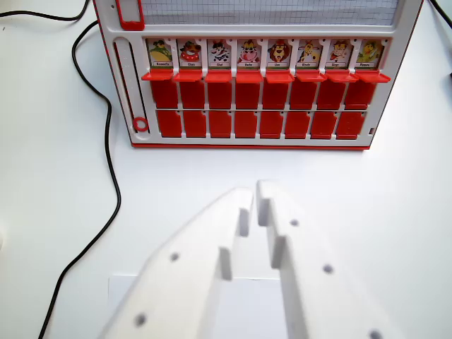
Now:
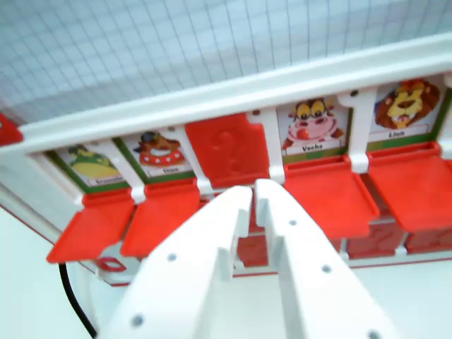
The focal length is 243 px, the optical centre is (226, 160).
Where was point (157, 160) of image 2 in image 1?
[187, 57]
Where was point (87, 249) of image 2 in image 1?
[158, 77]
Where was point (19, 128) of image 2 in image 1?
[144, 24]
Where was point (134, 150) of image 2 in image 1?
[180, 49]
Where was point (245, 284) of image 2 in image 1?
[209, 152]
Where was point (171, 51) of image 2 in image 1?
[209, 9]
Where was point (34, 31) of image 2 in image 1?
out of view
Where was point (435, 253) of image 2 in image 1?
[300, 141]
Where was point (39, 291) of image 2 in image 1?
[78, 146]
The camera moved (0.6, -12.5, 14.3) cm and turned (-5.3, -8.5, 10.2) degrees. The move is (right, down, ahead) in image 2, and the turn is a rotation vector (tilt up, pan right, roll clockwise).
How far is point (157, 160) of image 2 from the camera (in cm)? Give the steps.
Same point in image 1: (187, 57)
Lens distortion: small
With the camera's turn undone = (187, 57) rotated by (5.3, 8.5, -10.2) degrees = (202, 37)
Parallax in y = 37 - 160 = -123 px
Pixels from centre = 37 - 160 = -123 px
Depth = (focal length * move down - pixels from centre * move ahead) / parallax = (243 * (-12.5) - (-123) * 14.3) / (-123) = (-3037.5 - (-1758.9)) / (-123) = -1278.6 / (-123) = 10.4 cm
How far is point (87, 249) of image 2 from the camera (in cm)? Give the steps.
Same point in image 1: (158, 77)
Lens distortion: small
With the camera's turn undone = (158, 77) rotated by (5.3, 8.5, -10.2) degrees = (178, 65)
Parallax in y = 65 - 249 = -184 px
Pixels from centre = 65 - 160 = -95 px
Depth = (focal length * move down - pixels from centre * move ahead) / parallax = (243 * (-12.5) - (-95) * 14.3) / (-184) = (-3037.5 - (-1358.5)) / (-184) = -1679 / (-184) = 9.1 cm
